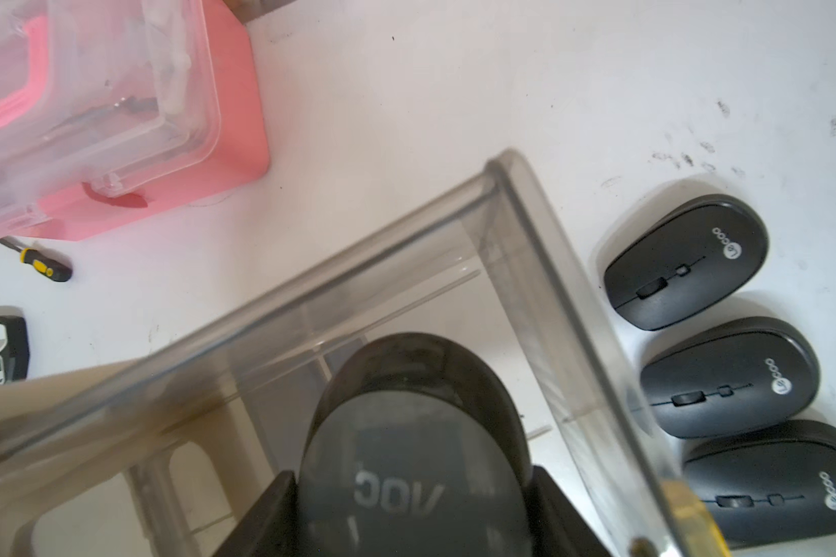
1. Down or up — which way should the gripper shift in the frame to retreat from the black mice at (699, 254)?
Down.
2. Are the gripper's fingertips right or left of the black mice from this viewpoint?
Left.
3. Answer up or down. In the frame, which way is the black mice from the black mouse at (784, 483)?
Up.
4. Can you tell me which way the gripper should slide sideways to avoid the black mouse?
Left.
5. If the gripper moves 0.052 m forward, will its fingertips undershoot the black mouse?
Yes.
